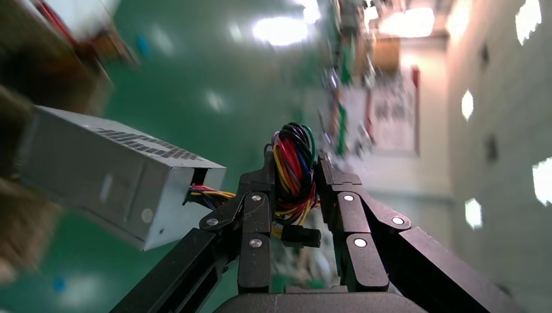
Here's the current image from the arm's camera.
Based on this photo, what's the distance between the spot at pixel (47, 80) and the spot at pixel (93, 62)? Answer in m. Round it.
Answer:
0.07 meters
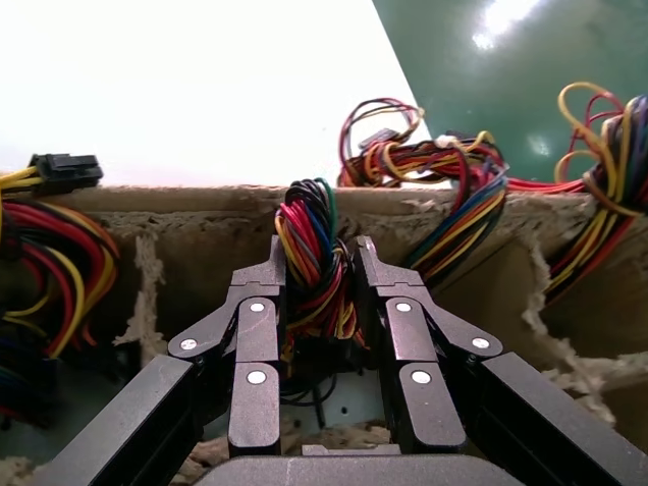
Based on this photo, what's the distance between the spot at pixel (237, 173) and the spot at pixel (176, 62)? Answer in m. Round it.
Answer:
0.18 meters
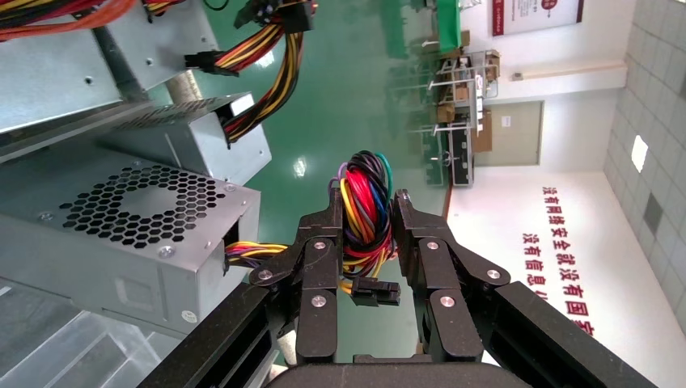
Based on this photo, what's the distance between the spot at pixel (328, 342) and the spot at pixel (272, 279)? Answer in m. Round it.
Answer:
0.03 meters
